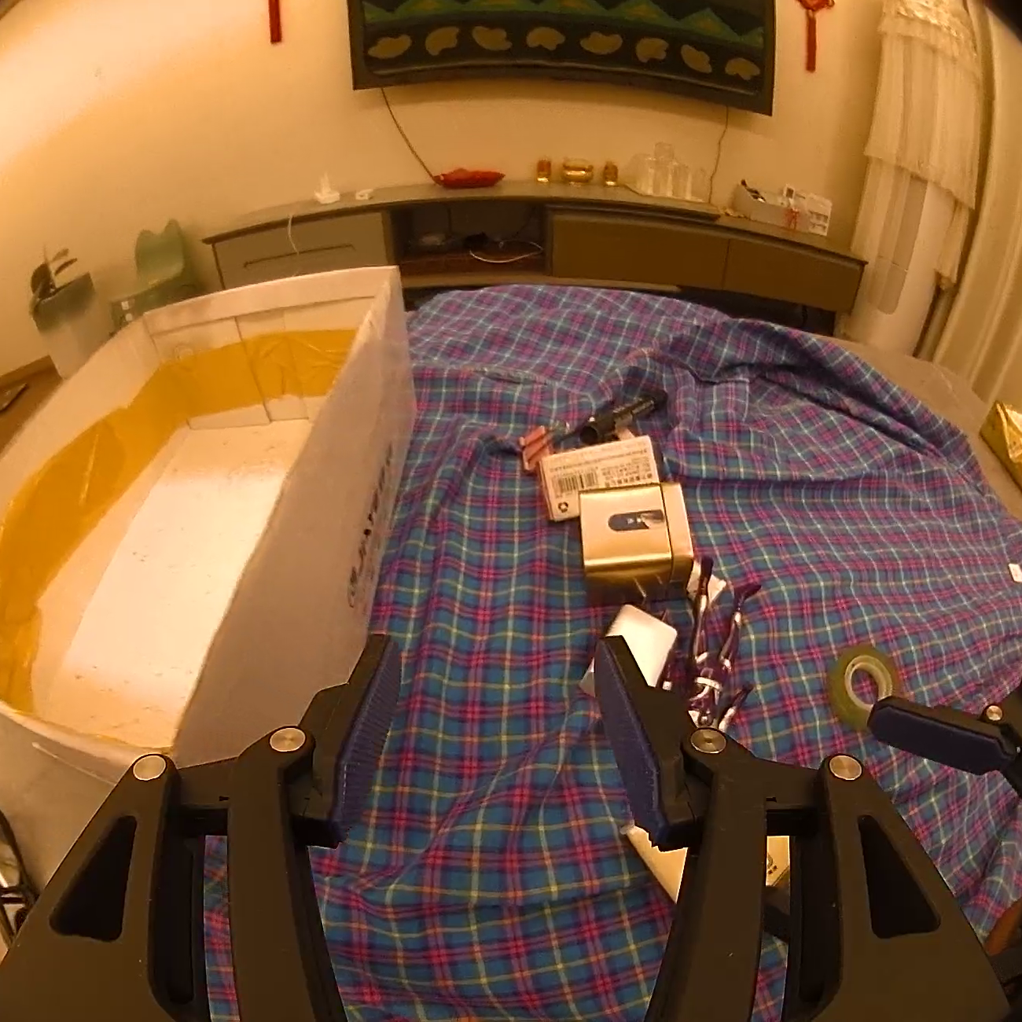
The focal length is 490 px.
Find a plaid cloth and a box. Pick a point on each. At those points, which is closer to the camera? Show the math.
Plaid cloth: pixel (484, 888), depth: about 13.5 cm
Box: pixel (637, 534), depth: about 21.4 cm
Compare the depths: 13.5 < 21.4
Closer to the camera: plaid cloth
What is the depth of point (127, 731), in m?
0.189
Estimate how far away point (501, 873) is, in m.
0.140
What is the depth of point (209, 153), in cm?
119.0
